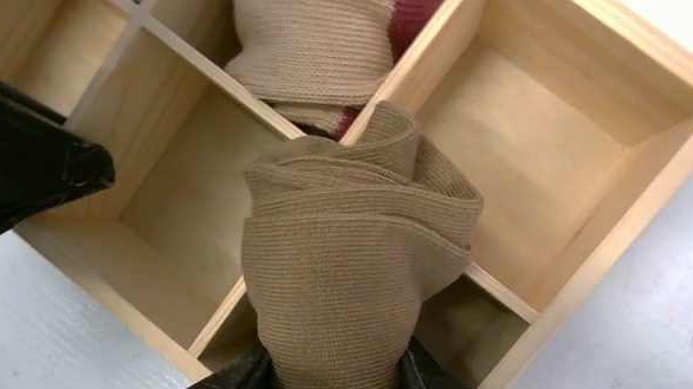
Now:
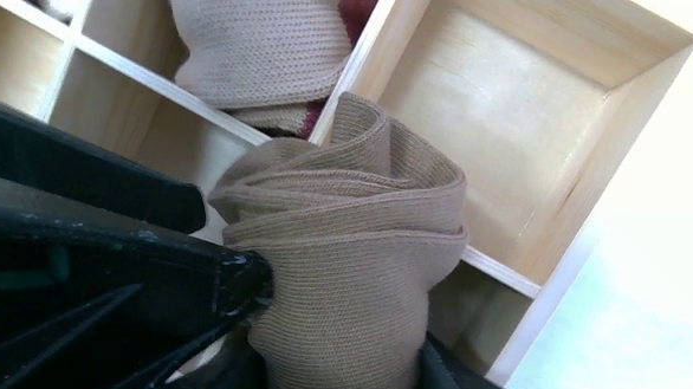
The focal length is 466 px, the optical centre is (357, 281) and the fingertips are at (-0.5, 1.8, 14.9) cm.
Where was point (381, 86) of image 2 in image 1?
[415, 106]
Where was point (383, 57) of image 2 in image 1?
[421, 80]
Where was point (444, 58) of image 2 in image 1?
[476, 94]
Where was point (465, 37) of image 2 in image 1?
[498, 78]
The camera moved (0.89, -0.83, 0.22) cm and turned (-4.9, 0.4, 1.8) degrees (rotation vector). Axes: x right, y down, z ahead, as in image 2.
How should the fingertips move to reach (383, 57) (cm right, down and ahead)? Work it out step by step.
Same point in image 1: (421, 80)
Lens distortion: small
Corrected for the turn = (421, 80) rotated by (4.9, -0.4, -1.8) degrees = (413, 29)
Parallax in x = 413 - 383 = 30 px
Pixels from centre = 413 - 357 = 56 px
Depth = (focal length · move right - pixels from centre · move ahead) / parallax = (466 · 0.89 - 56 · 0.22) / 30 = (414.74 - 12.32) / 30 = 402.42 / 30 = 13.4 cm
Right of the camera = (x - centre x) · depth / focal length = (383 - 357) · 13.4 / 466 = 0.7 cm
Down from the camera = (y - centre y) · depth / focal length = (57 - 281) · 13.4 / 466 = -6.4 cm
Offset = (right, down, depth) - fingertips = (0.7, -6.4, 13.4) - (-0.5, 1.8, 14.9) = (1.2, -8.2, -1.5) cm
Is that point where the fingertips would close? no
